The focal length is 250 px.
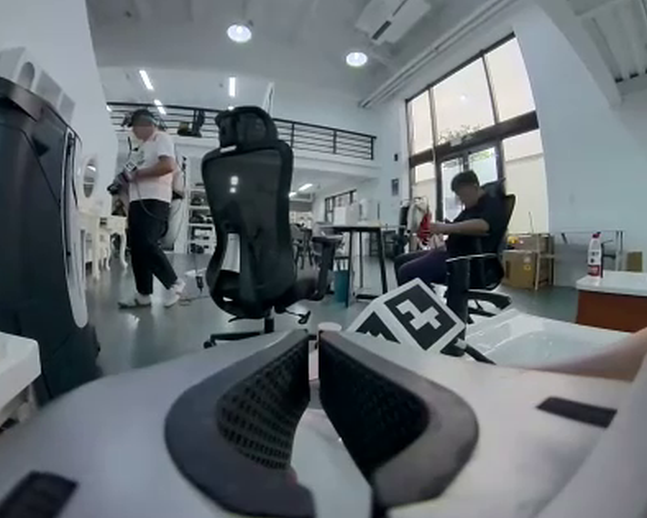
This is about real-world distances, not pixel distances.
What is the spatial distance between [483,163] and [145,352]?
5.42m

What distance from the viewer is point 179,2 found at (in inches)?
123.56

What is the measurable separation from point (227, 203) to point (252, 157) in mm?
240

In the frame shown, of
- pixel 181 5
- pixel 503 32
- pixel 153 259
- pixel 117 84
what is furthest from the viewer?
pixel 117 84

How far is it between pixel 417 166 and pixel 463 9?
361.3 cm

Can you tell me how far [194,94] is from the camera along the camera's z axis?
5312mm

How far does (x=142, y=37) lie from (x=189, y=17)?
4.178ft

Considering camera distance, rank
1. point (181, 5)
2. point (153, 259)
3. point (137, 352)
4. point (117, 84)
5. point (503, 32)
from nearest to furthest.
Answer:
point (137, 352) → point (153, 259) → point (503, 32) → point (181, 5) → point (117, 84)

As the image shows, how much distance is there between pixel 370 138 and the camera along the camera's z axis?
21.176 ft

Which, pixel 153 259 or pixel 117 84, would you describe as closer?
pixel 153 259

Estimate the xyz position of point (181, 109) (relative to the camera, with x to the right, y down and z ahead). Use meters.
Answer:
(-3.572, -3.609, 4.903)

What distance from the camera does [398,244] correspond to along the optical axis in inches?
223.36

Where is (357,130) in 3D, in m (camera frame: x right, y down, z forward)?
(0.985, -3.573, 6.342)

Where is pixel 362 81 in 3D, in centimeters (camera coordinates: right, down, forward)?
(114.1, -488.3, 576.8)

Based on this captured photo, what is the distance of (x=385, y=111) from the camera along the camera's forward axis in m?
5.98

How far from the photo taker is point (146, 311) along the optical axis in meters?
1.76

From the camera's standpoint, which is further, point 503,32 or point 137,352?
point 503,32

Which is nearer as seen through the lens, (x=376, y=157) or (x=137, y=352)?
(x=137, y=352)

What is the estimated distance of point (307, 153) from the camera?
593.2 centimetres

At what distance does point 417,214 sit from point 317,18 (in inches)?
196.86

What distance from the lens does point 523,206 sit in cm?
344.2

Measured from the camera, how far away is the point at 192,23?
3.76m

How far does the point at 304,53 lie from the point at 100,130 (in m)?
5.16
